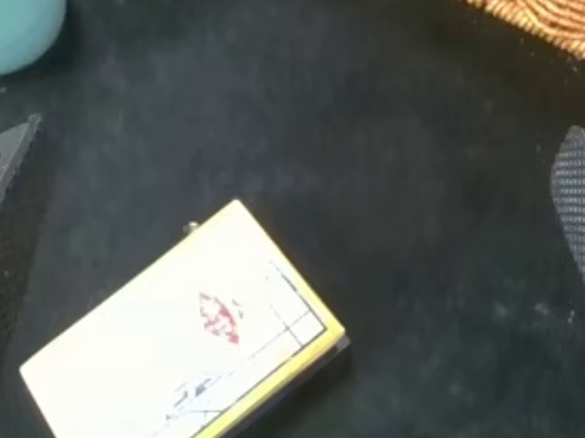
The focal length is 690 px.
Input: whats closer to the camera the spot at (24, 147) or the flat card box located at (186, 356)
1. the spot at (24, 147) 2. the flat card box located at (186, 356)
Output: 1.
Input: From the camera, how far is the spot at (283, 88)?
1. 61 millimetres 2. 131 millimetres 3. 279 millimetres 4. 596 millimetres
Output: 3.
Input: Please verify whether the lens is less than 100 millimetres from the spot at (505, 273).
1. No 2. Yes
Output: 1.
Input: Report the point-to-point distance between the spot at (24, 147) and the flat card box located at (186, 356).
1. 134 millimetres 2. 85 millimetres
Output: 1.
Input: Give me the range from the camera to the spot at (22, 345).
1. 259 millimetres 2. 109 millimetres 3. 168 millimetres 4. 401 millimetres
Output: 1.
